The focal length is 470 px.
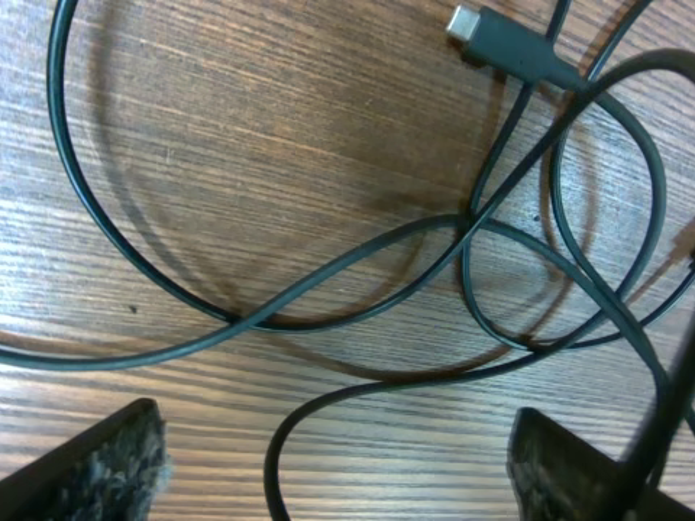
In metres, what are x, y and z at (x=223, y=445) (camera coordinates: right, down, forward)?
(-0.048, 0.071, 0.180)

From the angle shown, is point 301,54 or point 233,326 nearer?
point 301,54

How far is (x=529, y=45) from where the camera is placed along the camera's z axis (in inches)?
5.33

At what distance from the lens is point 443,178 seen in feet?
0.512

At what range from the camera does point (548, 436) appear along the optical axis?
0.265 feet

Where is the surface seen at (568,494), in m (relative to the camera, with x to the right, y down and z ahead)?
(0.035, 0.037, 0.074)

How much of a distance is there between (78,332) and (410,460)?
0.147 meters

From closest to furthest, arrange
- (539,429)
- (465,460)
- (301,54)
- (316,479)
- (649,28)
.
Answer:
(539,429) → (301,54) → (649,28) → (316,479) → (465,460)

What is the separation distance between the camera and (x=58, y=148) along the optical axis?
0.395 ft

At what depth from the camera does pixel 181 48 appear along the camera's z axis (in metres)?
0.121

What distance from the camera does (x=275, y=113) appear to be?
0.134 m

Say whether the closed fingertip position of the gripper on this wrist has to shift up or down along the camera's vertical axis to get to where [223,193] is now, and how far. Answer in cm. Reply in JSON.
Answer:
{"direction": "up", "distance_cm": 5.4}

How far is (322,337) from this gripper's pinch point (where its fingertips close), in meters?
0.076

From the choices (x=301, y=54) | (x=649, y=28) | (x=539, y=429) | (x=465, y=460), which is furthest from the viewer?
(x=465, y=460)

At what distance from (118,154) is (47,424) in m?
0.098

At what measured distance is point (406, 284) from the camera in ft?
0.557

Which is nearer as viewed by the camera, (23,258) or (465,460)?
(23,258)

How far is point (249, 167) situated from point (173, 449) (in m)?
0.111

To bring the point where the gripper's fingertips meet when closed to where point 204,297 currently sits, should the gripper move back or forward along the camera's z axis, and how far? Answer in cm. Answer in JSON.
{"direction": "forward", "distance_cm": 5.7}

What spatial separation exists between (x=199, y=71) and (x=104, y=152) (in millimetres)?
34

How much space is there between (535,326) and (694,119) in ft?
0.316

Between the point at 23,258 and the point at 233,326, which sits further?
the point at 233,326

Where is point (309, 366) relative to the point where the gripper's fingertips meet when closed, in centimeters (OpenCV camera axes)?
(-1.2, 0.6, 7.9)

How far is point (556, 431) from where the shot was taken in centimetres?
7.9

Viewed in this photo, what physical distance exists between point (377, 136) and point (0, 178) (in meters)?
0.104

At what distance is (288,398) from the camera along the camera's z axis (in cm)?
17.8

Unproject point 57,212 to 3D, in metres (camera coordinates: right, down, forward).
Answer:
(-0.081, -0.014, 0.129)
